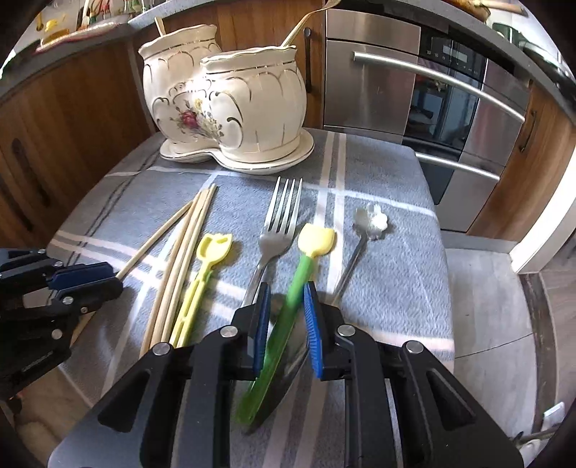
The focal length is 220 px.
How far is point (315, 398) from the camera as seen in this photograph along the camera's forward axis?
89 mm

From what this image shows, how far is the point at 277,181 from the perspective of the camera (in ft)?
0.66

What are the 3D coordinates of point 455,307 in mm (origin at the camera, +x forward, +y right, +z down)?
(577, 598, 252)

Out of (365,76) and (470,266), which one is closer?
(365,76)

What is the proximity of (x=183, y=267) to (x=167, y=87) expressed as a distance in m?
0.16

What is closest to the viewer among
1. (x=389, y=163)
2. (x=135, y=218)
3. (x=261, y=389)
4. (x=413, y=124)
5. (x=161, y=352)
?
(x=161, y=352)

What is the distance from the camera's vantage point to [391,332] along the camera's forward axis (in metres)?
0.11

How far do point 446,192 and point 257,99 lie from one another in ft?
2.12

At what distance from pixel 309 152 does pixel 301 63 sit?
32.4cm

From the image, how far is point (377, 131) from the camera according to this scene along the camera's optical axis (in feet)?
1.49

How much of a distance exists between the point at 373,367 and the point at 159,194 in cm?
23.0

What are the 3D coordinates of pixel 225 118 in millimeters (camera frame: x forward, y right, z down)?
(147, -45, -89)

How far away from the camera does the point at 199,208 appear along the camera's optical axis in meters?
0.18

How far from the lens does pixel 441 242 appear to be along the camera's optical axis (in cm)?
14.9

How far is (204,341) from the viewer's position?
6.9 centimetres

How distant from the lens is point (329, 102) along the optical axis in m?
0.42

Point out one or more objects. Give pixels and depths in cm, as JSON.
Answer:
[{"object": "flower-headed spoon", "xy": [367, 223], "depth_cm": 15.6}, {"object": "green-stemmed tulip pick", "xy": [298, 277], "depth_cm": 13.2}, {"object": "cream floral ceramic holder", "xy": [223, 97], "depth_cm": 13.4}, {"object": "yellow tulip pick", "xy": [202, 273], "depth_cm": 13.4}, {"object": "steel fork", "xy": [277, 230], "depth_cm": 16.2}, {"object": "steel oven", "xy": [432, 100], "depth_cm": 35.4}]

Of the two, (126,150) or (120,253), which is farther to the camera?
(126,150)
